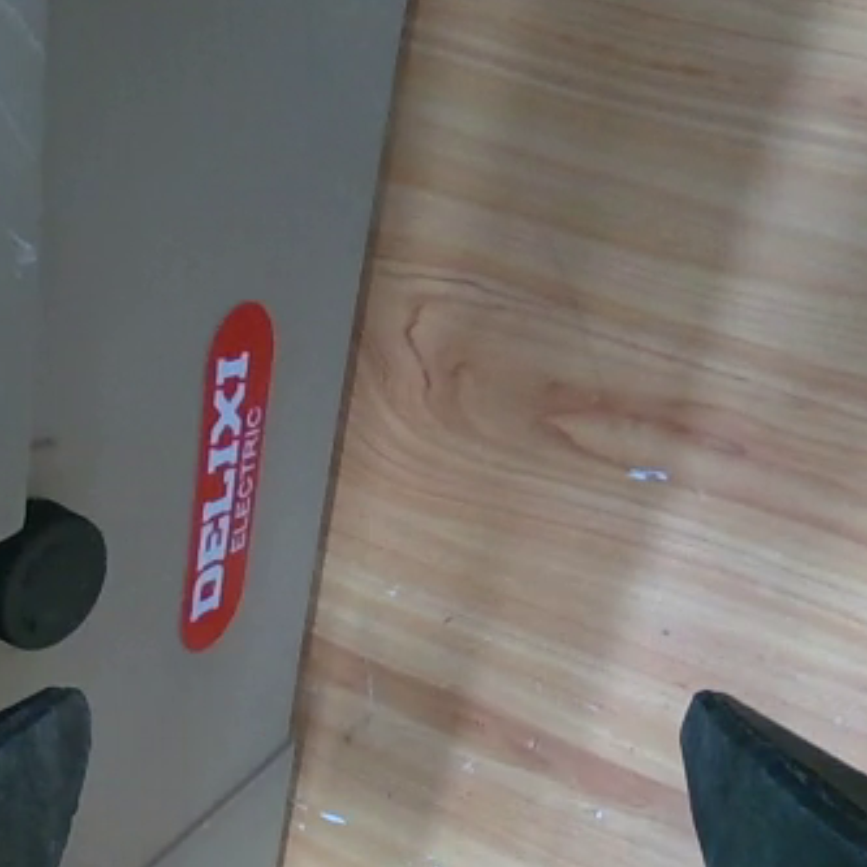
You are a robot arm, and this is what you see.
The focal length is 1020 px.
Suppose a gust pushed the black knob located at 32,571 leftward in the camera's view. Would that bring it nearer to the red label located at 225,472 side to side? no
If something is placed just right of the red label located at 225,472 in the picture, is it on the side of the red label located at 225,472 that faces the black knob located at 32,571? no
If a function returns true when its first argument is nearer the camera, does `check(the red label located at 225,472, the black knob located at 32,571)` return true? no
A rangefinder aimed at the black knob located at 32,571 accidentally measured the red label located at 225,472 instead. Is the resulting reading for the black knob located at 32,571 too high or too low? too high
